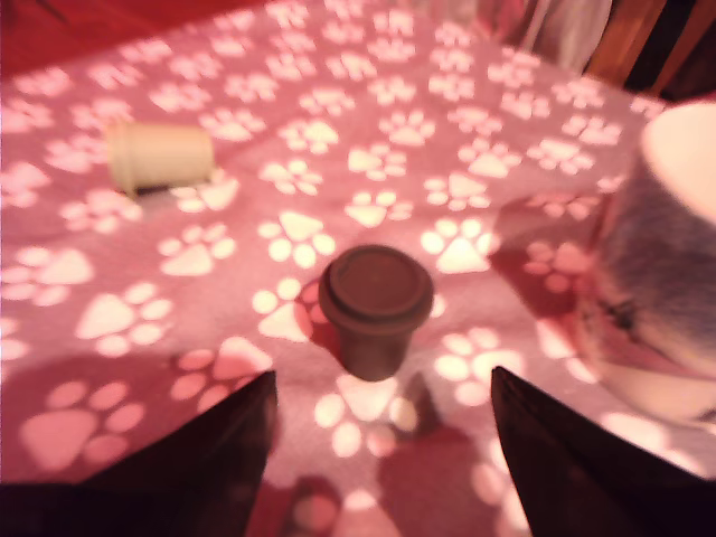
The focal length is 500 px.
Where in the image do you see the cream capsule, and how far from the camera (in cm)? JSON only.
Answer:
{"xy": [160, 156], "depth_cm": 22.5}

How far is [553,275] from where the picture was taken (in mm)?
214

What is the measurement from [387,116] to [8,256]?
0.666 ft

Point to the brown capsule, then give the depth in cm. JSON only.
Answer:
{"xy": [375, 309], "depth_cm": 14.5}

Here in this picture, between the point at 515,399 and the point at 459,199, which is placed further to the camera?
the point at 459,199

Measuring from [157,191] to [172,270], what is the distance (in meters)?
0.054

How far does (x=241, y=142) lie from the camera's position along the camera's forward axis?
0.889ft

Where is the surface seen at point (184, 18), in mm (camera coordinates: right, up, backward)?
(-137, 196, -391)

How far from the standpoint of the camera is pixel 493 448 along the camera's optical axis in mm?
159

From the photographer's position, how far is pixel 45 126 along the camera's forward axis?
270 millimetres

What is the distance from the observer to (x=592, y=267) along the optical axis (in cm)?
17.8

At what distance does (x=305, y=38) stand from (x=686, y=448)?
0.337 meters

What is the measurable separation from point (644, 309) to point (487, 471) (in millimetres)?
68

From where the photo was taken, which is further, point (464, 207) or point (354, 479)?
point (464, 207)

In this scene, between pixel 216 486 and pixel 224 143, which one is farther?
pixel 224 143

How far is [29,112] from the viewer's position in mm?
279

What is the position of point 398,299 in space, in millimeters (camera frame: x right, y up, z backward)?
(11, -8, -148)

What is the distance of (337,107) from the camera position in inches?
11.91

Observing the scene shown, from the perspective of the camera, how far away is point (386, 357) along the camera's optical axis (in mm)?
159
